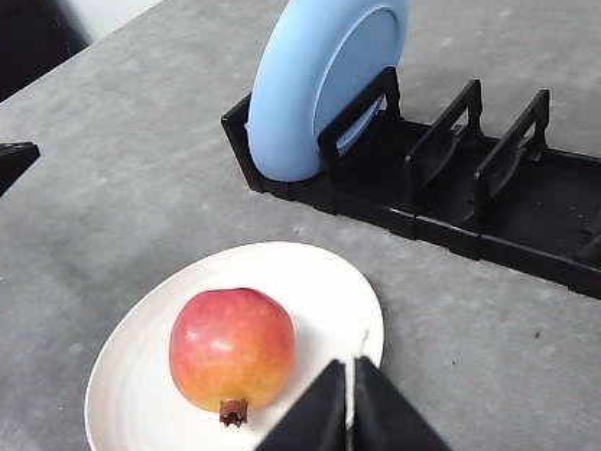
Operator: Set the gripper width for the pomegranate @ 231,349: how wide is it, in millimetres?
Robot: approximately 79 millimetres
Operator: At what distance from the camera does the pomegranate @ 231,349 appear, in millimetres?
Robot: approximately 377 millimetres
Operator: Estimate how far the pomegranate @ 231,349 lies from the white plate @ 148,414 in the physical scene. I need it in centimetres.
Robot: approximately 9.5 centimetres
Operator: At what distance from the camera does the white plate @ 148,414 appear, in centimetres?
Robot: approximately 42.6 centimetres
